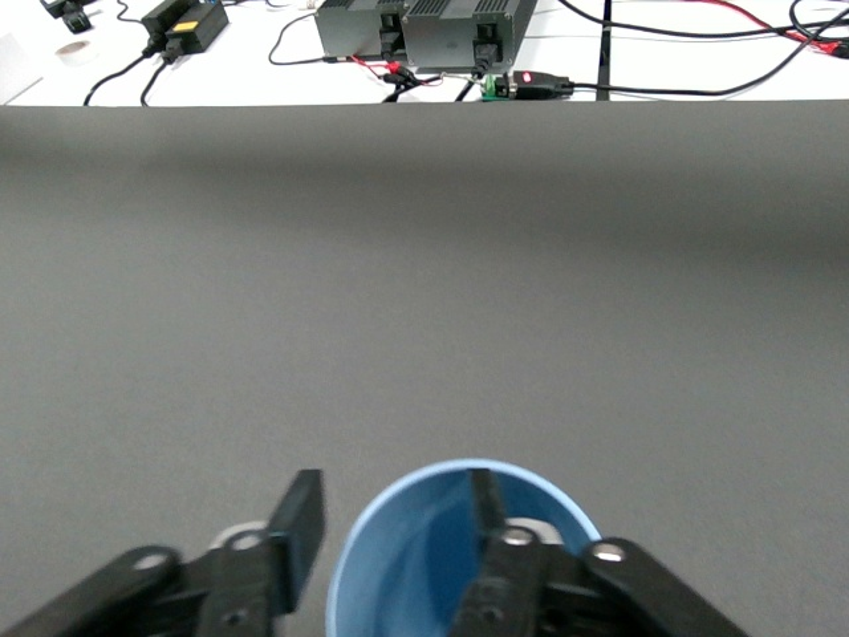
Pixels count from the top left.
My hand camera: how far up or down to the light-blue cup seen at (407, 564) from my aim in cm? 2.3cm down
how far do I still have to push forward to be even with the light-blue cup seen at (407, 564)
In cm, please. 1.2cm
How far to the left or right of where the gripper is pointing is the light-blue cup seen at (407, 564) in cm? 0.3cm to the right
